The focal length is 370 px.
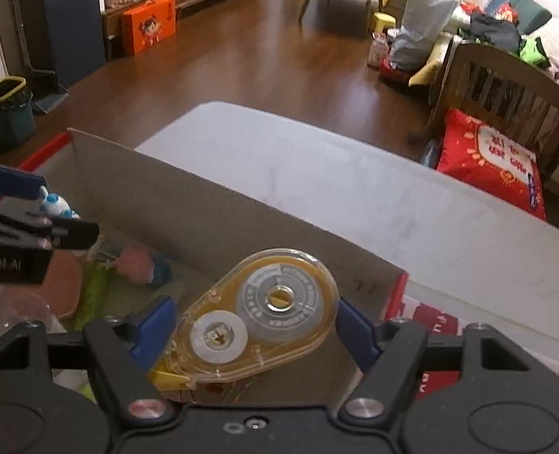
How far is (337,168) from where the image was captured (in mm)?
428

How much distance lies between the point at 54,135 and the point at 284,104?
3.952 feet

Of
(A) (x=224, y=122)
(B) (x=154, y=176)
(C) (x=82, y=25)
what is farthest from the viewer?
(C) (x=82, y=25)

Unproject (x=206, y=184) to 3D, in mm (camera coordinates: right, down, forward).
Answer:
(-47, -27, 235)

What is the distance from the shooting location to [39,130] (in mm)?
1533

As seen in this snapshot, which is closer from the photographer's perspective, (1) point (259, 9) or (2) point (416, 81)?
(2) point (416, 81)

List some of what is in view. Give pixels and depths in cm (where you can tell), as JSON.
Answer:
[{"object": "white table", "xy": [364, 186], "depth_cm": 41.2}, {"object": "yellow transparent correction-tape dispenser", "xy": [255, 325]}]

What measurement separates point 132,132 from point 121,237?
1.466 metres

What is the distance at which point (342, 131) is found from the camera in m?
1.789

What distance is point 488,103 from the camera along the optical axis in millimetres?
1431

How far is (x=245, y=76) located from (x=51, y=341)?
219.0 centimetres

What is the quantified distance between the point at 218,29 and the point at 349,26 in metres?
1.200

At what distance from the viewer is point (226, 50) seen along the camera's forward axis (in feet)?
7.468

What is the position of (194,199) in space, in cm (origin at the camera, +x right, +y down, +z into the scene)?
(-5.8, -1.9, 25.0)

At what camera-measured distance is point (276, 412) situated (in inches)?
2.30

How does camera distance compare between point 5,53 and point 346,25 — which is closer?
point 5,53

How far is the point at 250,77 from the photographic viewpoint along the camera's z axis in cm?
205.5

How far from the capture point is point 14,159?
4.530ft
